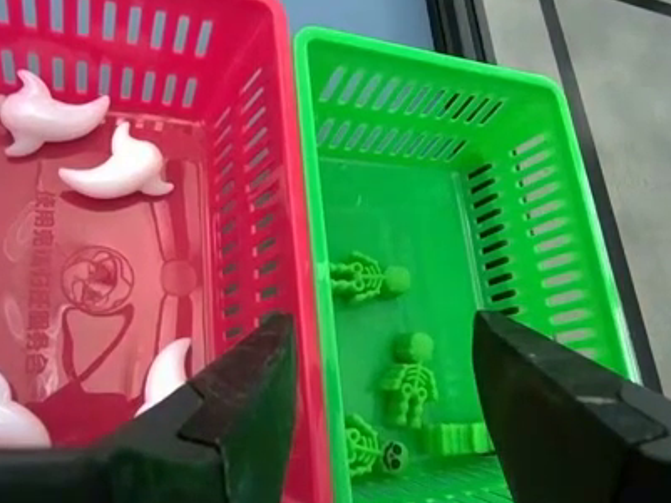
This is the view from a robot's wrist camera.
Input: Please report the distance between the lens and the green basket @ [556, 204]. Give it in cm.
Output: 20.5 cm.
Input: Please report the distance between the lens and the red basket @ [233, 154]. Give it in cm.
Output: 18.0 cm.
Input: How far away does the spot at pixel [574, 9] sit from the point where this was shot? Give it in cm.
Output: 169.9 cm.
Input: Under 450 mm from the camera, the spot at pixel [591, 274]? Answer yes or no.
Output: Yes.
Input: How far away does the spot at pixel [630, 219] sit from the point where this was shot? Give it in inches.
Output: 58.3 in.
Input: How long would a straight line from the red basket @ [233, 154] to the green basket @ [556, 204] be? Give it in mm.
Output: 120 mm.
